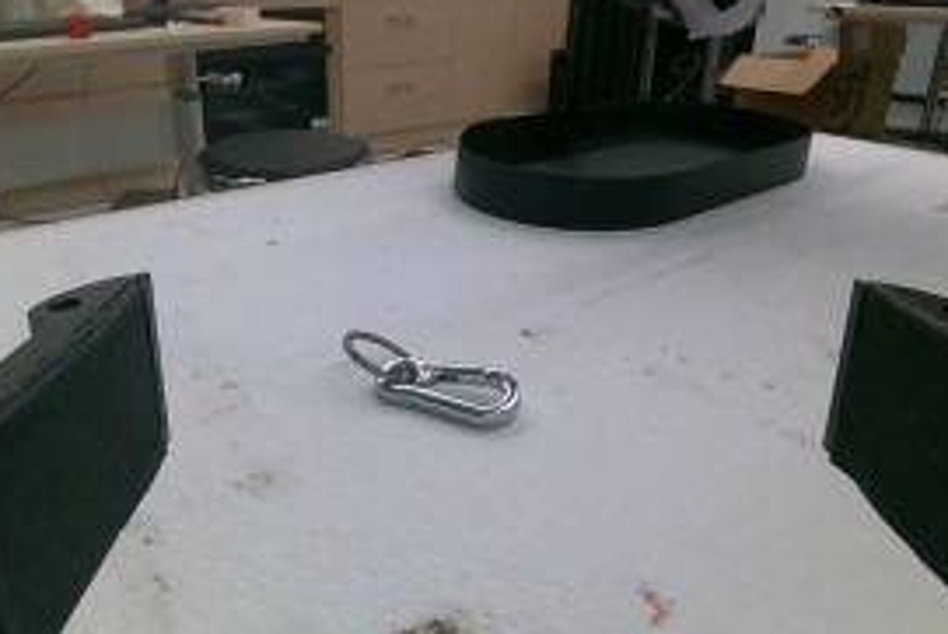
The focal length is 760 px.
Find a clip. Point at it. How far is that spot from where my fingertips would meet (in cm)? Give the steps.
Where the fingertips would meet: at (484, 323), depth ≈ 11.4 cm
Clip: at (411, 380), depth ≈ 25.9 cm
Forward = object depth - fingertip depth = 25.9 - 11.4 = 14.5 cm
Right of the fingertips ≈ -1.3 cm
Down from the fingertips ≈ 2.9 cm
Straight-line distance = √(forward² + right² + down²) = √(14.5² + (-1.3)² + 2.9²) = 14.8 cm
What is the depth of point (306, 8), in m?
2.784
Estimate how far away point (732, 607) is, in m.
0.173
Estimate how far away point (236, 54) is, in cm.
250.4
